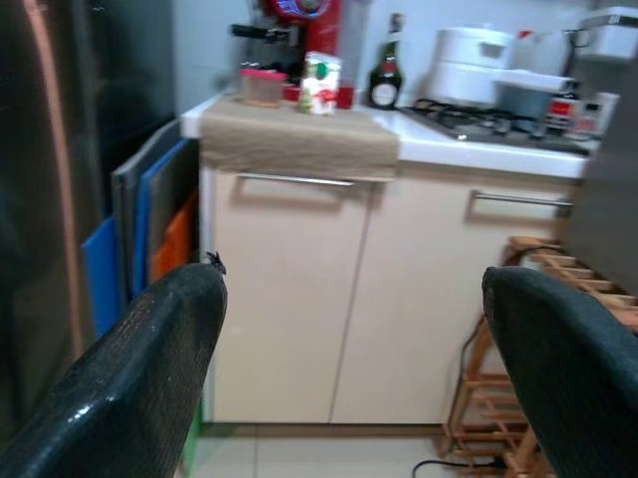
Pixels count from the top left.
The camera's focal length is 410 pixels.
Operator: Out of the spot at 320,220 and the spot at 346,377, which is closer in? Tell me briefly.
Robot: Closer: the spot at 320,220
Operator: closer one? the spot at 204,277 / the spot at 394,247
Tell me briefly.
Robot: The spot at 204,277 is closer.
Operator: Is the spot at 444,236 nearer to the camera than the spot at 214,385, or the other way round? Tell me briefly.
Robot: The spot at 444,236 is closest.
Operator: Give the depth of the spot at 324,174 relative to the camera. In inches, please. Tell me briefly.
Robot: I'd say 28.1 inches.
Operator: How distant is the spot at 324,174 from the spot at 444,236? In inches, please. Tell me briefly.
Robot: That's roughly 11.0 inches.
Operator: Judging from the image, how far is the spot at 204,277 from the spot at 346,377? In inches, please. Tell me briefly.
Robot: I'd say 36.9 inches.
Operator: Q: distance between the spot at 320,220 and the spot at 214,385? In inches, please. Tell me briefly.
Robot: They're about 18.9 inches apart.
